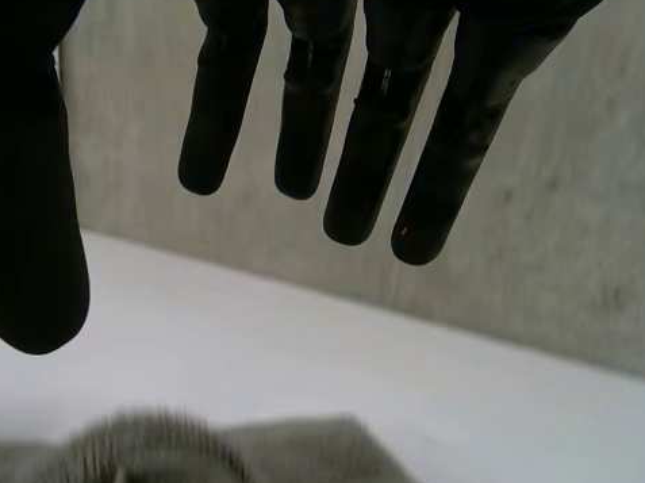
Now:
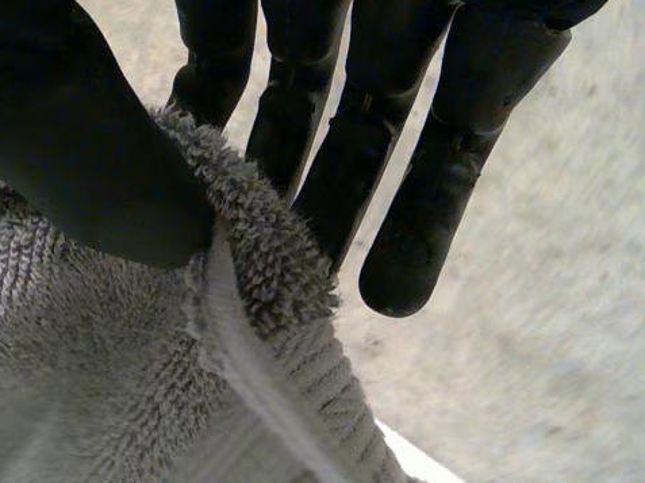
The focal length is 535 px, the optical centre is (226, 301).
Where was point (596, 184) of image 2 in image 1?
out of view
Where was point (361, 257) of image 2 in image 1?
[561, 199]
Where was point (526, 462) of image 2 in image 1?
out of view
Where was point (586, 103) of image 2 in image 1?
out of view
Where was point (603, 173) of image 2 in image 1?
out of view
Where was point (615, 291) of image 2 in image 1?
out of view
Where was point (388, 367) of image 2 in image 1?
out of view
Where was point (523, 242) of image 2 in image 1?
out of view
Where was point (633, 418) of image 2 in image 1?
out of view
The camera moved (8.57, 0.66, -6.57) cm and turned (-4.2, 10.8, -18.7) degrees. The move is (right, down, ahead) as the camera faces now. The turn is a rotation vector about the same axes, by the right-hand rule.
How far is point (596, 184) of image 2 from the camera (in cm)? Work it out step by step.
Same point in image 1: out of view, so can't triangulate
Depth ≈ 50.6 cm
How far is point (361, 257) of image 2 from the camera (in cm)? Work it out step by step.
Same point in image 1: (561, 199)
Lens distortion: small
With the camera's turn undone = (561, 199) rotated by (4.2, -10.8, 18.7) degrees = (457, 259)
Parallax in x = 457 - 361 = 96 px
Pixels from centre = 457 - 226 = 231 px
Depth = (focal length · move right - pixels from centre · move ahead) / parallax = (535 · 8.57 - 231 · (-6.57)) / 96 = (4584.95 - (-1517.67)) / 96 = 6102.62 / 96 = 63.6 cm
